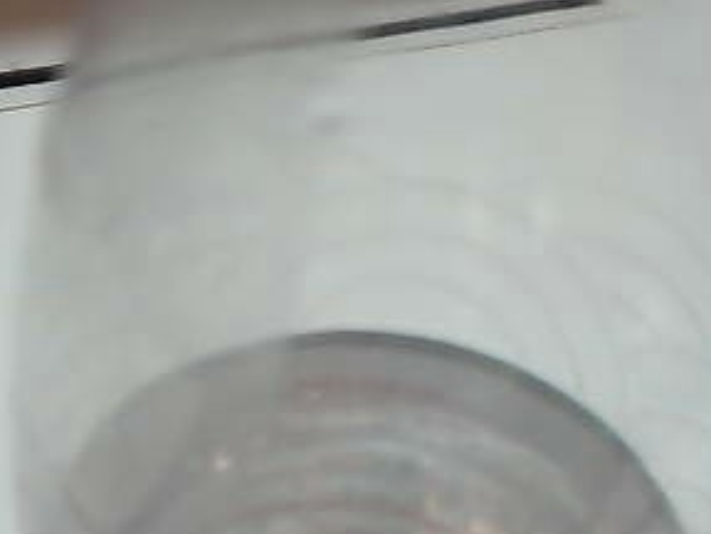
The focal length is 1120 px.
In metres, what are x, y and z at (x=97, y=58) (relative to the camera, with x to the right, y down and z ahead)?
(-0.106, -0.085, 0.461)

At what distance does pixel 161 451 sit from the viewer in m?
0.29

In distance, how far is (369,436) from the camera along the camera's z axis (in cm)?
30.4

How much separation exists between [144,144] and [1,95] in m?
0.07

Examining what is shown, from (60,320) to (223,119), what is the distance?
12.6 cm

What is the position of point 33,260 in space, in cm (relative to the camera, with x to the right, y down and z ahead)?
(-10.4, -0.2, 35.8)

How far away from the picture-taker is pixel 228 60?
464 millimetres

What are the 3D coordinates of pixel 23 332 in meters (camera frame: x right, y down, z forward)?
(-0.099, 0.019, 0.330)

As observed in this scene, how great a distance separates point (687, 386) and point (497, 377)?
5.9 cm

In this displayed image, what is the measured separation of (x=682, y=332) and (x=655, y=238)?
0.05 meters

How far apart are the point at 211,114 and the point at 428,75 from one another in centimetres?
9.8

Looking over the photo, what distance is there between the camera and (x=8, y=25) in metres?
0.49

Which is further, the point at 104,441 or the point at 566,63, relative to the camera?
the point at 566,63

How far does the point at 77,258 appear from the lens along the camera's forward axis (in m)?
0.36

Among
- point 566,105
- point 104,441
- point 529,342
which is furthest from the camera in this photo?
point 566,105

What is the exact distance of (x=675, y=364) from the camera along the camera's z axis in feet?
1.14

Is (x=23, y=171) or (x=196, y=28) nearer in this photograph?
(x=23, y=171)

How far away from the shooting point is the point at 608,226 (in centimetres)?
40.3

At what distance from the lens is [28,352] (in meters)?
0.32

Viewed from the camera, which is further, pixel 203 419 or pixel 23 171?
pixel 23 171

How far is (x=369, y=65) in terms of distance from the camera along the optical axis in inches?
18.66

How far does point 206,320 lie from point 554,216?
0.449 ft

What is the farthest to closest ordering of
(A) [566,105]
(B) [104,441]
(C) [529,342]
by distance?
(A) [566,105] → (C) [529,342] → (B) [104,441]
